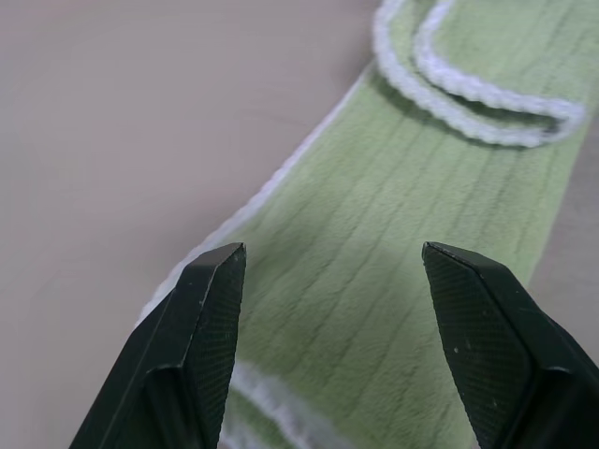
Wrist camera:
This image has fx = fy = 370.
| the spot at pixel (x=395, y=409) → the cloth seen at (x=374, y=282) length | 1.6 inches. |
| foreground pick, the spot at pixel (x=278, y=184) vs the cloth seen at (x=374, y=282) | The cloth seen at (x=374, y=282). |
| the spot at pixel (x=372, y=324) depth estimate | 4.7 inches. |
